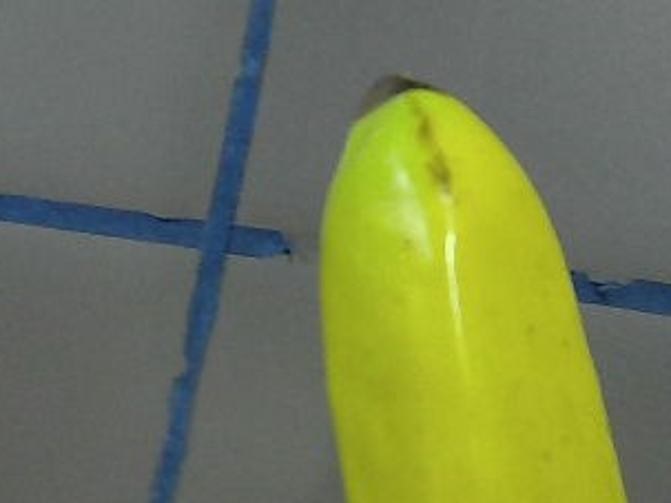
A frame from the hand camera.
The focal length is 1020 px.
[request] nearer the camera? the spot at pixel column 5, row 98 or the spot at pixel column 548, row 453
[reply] The spot at pixel column 548, row 453 is closest.
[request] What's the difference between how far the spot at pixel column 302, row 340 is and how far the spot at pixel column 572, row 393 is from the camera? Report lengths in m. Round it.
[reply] Just about 0.19 meters.
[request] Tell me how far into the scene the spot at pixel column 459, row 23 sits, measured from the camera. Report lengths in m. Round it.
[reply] It's roughly 0.35 meters from the lens.
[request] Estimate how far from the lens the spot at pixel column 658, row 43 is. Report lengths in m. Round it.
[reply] 0.33 meters from the camera.
